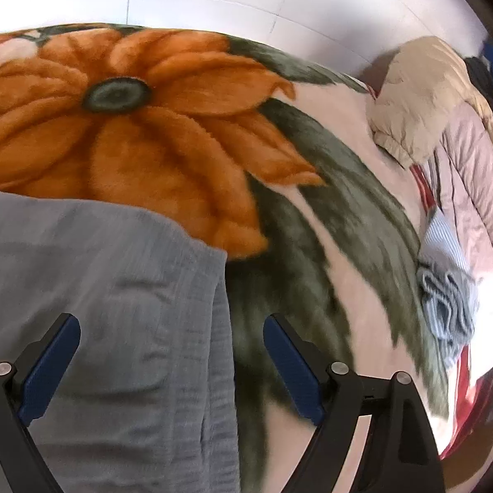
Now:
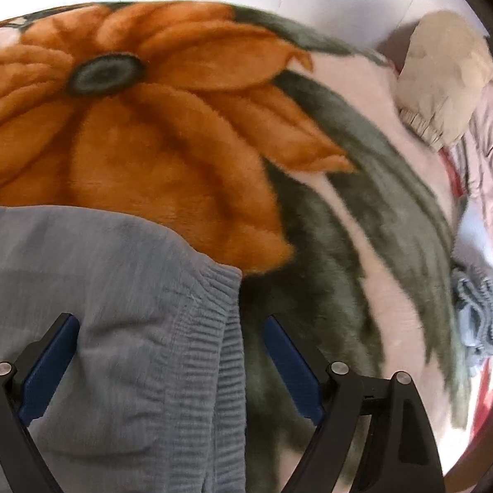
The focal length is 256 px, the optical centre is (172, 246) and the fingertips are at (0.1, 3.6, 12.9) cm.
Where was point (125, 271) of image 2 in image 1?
[142, 246]
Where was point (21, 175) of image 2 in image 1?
[45, 174]
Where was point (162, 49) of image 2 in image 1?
[166, 76]
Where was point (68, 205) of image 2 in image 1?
[91, 199]
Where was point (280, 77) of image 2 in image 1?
[265, 105]
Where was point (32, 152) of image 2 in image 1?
[53, 156]
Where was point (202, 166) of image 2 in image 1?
[197, 177]
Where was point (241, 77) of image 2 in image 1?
[232, 104]
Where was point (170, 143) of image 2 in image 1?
[171, 157]
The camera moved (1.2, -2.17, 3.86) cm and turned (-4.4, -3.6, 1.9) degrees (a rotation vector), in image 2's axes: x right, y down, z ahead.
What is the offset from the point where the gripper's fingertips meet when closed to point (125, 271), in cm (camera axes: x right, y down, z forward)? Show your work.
Match in image 1: (142, 246)
Lens distortion: small
With the camera's turn undone = (142, 246) rotated by (4.4, 3.6, -1.9) degrees = (158, 227)
Disparity in y = 227 − 271 = -44 px
Pixels from centre = 227 − 246 = -19 px
Depth = (focal length × move down − pixels from centre × move ahead) ÷ disparity = (256 × (-2.17) − (-19) × 3.86) ÷ (-44) = (-555.52 − (-73.34)) ÷ (-44) = -482.18 ÷ (-44) = 11.0 cm
Right of the camera = (x − centre x) × depth ÷ focal length = (125 − 172) × 11.0 ÷ 256 = -2.0 cm
Down from the camera = (y − centre y) × depth ÷ focal length = (271 − 246) × 11.0 ÷ 256 = 1.1 cm
Offset = (right, down, depth) − fingertips = (-2.0, 1.1, 11.0) − (0.1, 3.6, 12.9) = (-2.1, -2.5, -1.9) cm
If I closed now, would that point be between the fingertips? no
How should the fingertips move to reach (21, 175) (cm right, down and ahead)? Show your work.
Match in image 1: (45, 174)
Lens distortion: too large to triangulate
Depth ≈ 16.3 cm
Right of the camera ≈ -11.3 cm
Down from the camera ≈ -5.4 cm
Offset = (right, down, depth) − fingertips = (-11.3, -5.4, 16.3) − (0.1, 3.6, 12.9) = (-11.4, -9.0, 3.4) cm
If I closed now, would that point be between the fingertips? no
